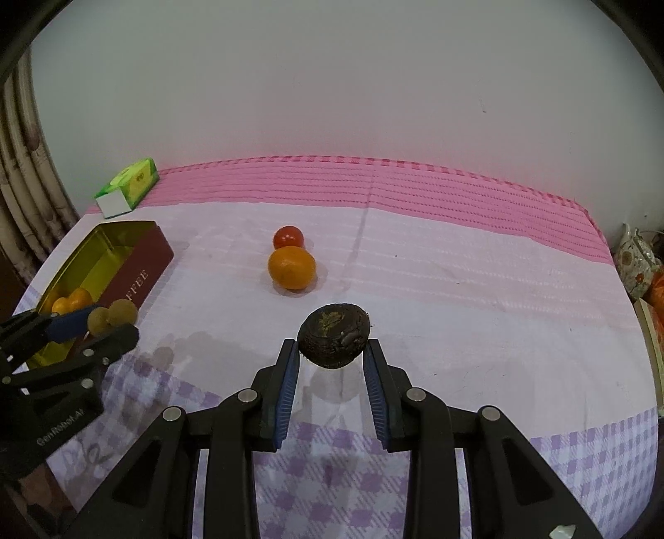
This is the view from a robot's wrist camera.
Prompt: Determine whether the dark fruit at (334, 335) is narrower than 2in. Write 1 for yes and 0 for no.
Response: 1

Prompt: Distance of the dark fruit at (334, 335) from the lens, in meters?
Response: The camera is separated from the dark fruit at (334, 335) by 0.110m.

